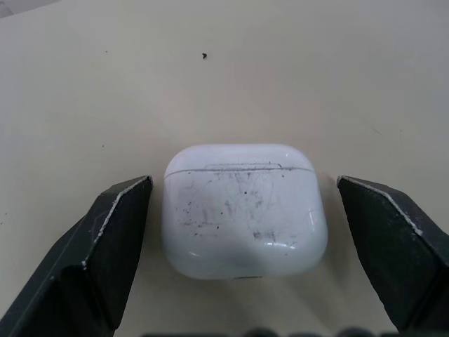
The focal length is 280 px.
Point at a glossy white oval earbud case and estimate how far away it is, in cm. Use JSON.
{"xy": [243, 214], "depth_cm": 8.1}
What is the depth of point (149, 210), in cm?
10.2
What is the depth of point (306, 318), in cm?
8.6
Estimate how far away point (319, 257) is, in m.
0.08
